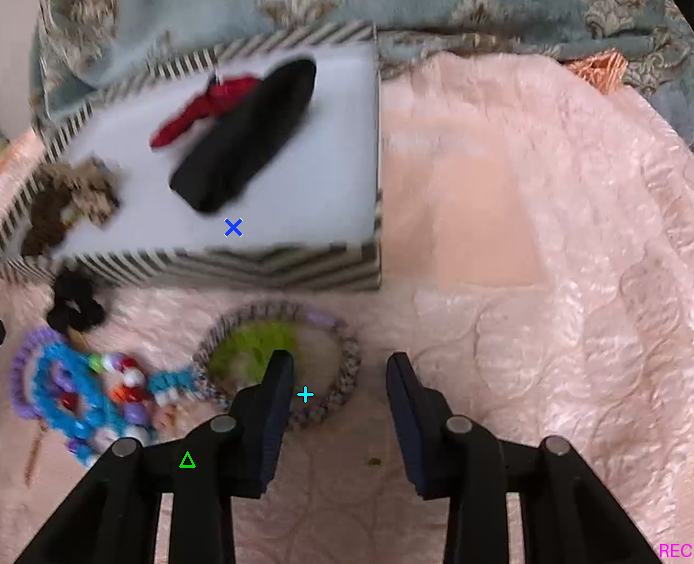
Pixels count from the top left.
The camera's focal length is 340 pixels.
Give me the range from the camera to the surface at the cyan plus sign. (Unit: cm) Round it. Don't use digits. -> twelve centimetres
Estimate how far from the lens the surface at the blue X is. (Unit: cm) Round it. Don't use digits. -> seventeen centimetres
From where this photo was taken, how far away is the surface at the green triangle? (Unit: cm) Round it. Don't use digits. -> six centimetres
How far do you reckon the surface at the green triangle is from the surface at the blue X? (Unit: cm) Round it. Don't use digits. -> thirteen centimetres
